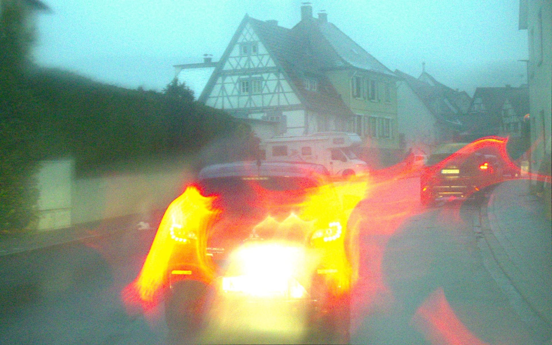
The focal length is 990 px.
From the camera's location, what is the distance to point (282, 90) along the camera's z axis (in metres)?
64.5

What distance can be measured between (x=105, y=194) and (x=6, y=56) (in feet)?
17.4

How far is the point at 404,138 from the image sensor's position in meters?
78.9

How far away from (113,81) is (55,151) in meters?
3.92

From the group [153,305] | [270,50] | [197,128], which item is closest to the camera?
[153,305]

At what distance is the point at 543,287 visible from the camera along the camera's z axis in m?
11.0

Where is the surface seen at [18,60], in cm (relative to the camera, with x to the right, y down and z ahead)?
(-477, -200, 1837)

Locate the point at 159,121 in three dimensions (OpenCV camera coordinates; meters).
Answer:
(-3.00, -1.24, 25.75)

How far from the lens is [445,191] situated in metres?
29.3

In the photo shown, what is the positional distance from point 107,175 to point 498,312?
14.8m

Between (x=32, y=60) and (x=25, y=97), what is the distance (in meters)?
0.86

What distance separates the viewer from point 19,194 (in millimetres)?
17900

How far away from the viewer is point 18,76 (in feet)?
59.2

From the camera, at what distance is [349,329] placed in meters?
7.62

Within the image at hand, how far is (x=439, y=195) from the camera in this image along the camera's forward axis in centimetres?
2943

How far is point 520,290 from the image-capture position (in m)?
11.2

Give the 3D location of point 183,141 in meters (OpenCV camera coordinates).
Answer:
(-2.54, -0.75, 27.62)

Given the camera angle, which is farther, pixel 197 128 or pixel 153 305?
pixel 197 128

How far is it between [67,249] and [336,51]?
5589cm

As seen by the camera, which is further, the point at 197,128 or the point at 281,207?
the point at 197,128

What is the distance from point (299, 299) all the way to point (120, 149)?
16.3 m

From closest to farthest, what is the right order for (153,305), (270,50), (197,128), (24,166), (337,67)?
(153,305)
(24,166)
(197,128)
(270,50)
(337,67)

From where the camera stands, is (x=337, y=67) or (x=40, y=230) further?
(x=337, y=67)
